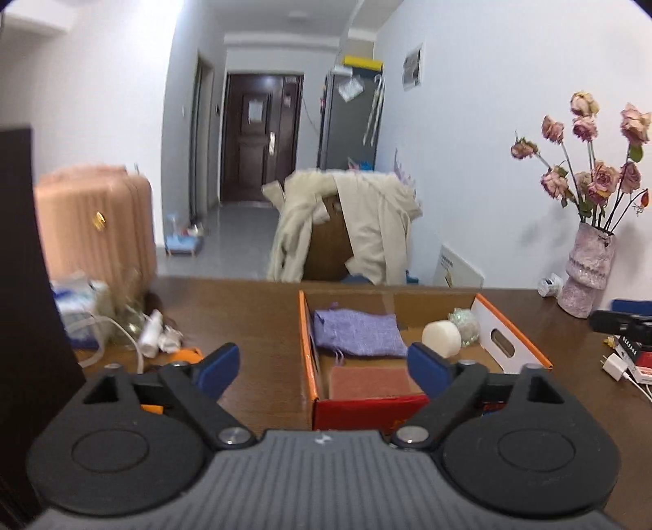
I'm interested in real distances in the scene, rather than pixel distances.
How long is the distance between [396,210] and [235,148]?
12.531 ft

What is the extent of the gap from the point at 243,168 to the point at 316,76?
5.862ft

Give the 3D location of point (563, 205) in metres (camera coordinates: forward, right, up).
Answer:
(0.563, 0.585, 0.165)

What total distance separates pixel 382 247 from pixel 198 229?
234.0 cm

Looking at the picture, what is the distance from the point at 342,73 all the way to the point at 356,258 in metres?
2.281

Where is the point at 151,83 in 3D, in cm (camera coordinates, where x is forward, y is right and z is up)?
(188.9, -146.1, 159.4)

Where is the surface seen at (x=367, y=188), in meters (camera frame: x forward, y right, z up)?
(1.096, 0.159, 0.313)

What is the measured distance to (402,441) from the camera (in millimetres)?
57

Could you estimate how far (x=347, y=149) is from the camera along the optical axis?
2818 mm

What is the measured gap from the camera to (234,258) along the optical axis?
2620 mm

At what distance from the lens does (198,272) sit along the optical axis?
7.488 feet

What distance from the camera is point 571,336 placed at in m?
0.505

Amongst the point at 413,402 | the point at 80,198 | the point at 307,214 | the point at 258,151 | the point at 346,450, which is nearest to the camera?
the point at 346,450

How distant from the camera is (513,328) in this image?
1.317 ft

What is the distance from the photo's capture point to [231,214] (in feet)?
12.876

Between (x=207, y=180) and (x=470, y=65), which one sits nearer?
(x=470, y=65)

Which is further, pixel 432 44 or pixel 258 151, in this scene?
pixel 258 151

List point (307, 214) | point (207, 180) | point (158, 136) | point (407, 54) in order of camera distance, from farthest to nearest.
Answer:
point (207, 180), point (158, 136), point (407, 54), point (307, 214)

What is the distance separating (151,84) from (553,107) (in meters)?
2.740

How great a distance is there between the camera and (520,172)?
0.929 metres

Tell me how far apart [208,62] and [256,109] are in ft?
3.854

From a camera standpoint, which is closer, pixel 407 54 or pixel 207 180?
pixel 407 54

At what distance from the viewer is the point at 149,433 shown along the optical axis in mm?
52
